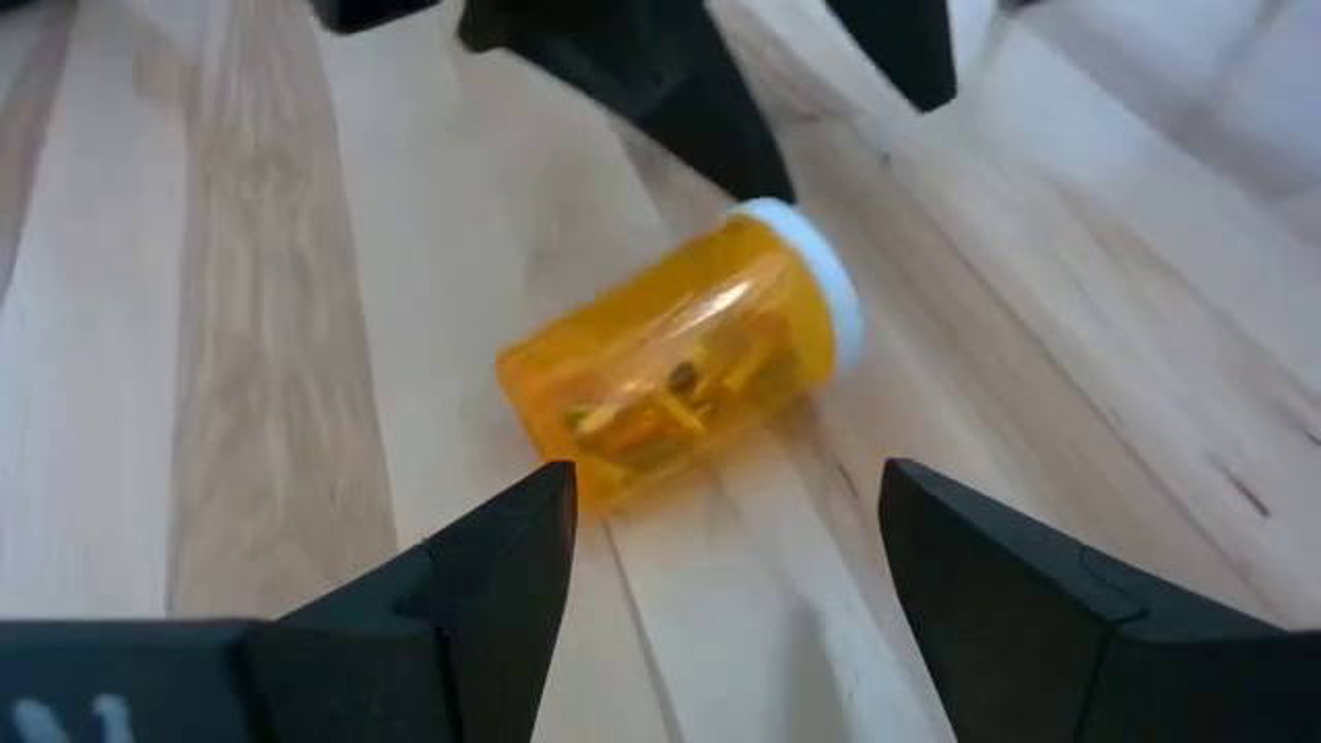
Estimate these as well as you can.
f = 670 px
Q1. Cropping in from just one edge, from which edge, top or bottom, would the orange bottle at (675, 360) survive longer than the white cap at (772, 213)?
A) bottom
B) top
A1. B) top

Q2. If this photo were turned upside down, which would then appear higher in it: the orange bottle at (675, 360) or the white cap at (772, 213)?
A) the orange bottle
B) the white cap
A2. A) the orange bottle

